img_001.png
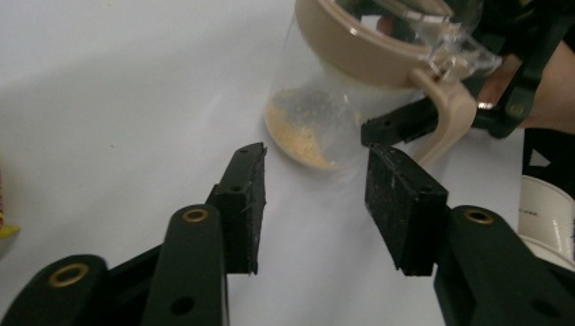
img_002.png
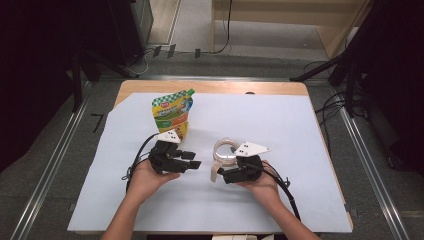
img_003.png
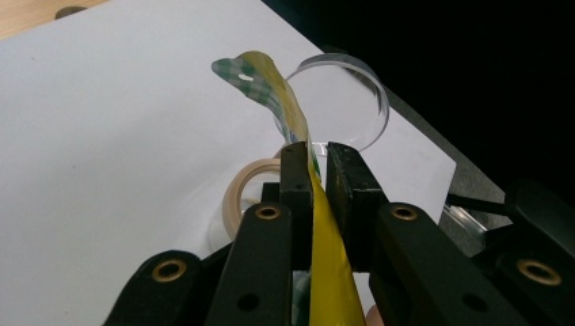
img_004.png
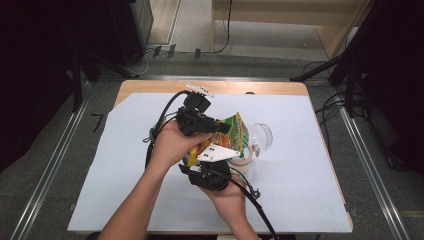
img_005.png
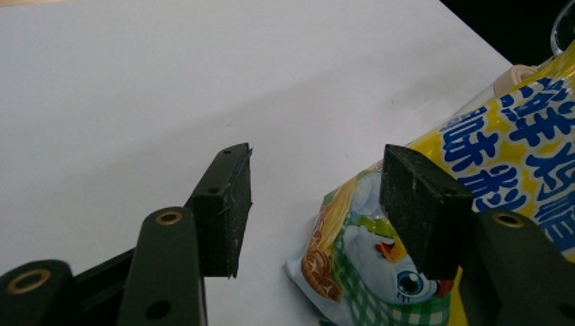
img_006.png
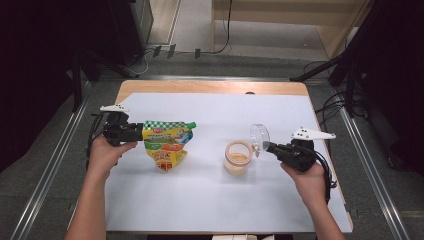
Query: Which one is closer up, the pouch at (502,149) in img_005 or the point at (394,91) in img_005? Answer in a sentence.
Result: Comparing how far the pouch at (502,149) in img_005 and the point at (394,91) in img_005 are from the camera, the nearer is the pouch at (502,149) in img_005.
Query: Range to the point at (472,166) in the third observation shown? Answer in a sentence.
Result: The point at (472,166) in the third observation shown appears at a camera distance of 1.538 m.
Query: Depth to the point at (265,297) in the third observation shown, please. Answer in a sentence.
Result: Relative to the camera, the point at (265,297) in the third observation shown sits at a depth of 0.050 m.
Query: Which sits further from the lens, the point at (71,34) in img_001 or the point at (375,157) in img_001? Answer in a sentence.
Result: Measured from the camera, the farther of the point at (375,157) in img_001 and the point at (71,34) in img_001 is the point at (71,34) in img_001.
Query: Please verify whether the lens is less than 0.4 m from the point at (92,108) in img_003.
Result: yes
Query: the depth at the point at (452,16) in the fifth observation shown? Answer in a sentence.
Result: The distance between the camera and the point at (452,16) in the fifth observation shown comes out to 0.508 m.
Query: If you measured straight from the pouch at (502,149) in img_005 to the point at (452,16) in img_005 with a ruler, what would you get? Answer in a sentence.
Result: Going straight from the pouch at (502,149) in img_005 to the point at (452,16) in img_005 covers 0.506 m.
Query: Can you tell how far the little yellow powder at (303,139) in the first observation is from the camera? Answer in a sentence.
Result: The distance between the camera and the little yellow powder at (303,139) in the first observation comes out to 0.183 m.
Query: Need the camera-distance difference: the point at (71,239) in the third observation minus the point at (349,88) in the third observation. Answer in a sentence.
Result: The difference in camera distance, the point at (71,239) in the third observation minus the point at (349,88) in the third observation, is 0.044 m.
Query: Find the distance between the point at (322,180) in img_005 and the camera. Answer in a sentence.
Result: From where the picture was taken, the point at (322,180) in img_005 is about 0.236 m away.
